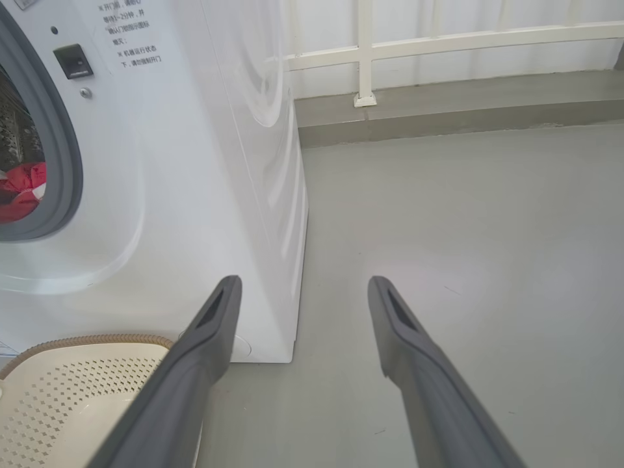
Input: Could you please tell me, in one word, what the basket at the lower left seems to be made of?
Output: Plastic
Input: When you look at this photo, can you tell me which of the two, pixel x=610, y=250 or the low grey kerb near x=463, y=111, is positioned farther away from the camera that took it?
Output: Between the low grey kerb near x=463, y=111 and pixel x=610, y=250, the one that lies farther from the camera is the low grey kerb near x=463, y=111.
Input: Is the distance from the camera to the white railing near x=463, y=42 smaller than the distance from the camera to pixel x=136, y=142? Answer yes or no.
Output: no
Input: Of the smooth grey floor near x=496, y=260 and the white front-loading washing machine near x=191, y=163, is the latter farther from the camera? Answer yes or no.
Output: no
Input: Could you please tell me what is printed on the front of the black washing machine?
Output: The machine is white, with Chinese text printed on it.
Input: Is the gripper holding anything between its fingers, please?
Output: No, there is nothing between the gripper's fingers.
